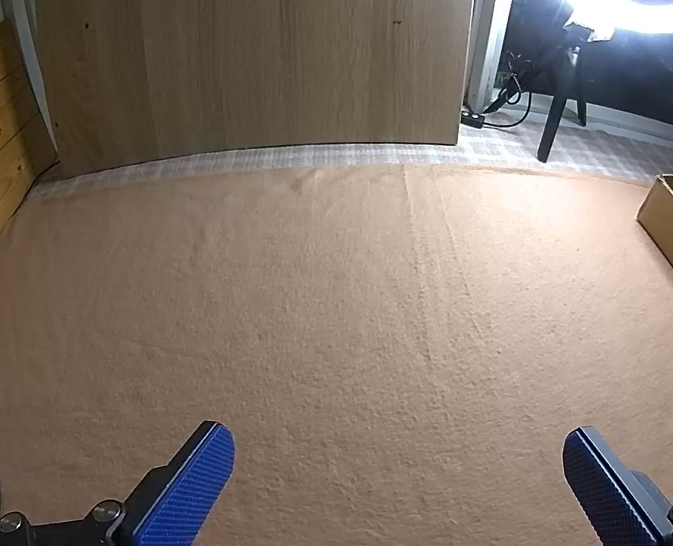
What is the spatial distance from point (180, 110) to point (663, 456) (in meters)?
0.599

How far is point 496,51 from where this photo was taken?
460 millimetres

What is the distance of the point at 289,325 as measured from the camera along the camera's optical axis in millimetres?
300

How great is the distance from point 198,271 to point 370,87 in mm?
277

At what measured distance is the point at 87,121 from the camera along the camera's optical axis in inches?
17.37

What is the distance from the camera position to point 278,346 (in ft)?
0.948

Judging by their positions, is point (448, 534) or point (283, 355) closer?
point (448, 534)

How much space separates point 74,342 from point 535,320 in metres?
0.393

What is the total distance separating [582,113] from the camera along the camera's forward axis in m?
0.512

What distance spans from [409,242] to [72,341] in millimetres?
316

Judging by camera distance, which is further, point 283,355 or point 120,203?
point 120,203

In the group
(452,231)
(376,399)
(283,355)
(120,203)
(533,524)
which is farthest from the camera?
(120,203)

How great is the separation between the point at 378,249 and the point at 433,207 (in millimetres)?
81

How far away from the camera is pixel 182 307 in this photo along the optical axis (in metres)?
0.317

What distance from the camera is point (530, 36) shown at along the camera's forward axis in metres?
0.436

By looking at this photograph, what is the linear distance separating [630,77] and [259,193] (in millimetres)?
640

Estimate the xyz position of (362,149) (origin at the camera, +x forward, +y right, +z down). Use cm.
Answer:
(46.6, 2.8, -14.8)

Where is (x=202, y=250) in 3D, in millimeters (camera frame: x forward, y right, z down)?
(360, -125, -22)

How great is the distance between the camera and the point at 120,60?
398 millimetres

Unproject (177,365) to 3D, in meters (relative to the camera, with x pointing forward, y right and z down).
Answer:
(0.281, -0.122, 0.066)

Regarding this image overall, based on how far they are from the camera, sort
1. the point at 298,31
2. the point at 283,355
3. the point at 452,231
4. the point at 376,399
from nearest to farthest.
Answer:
the point at 376,399 < the point at 283,355 < the point at 452,231 < the point at 298,31

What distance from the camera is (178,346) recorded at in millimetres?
292

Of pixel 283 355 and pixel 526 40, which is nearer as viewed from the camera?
pixel 283 355
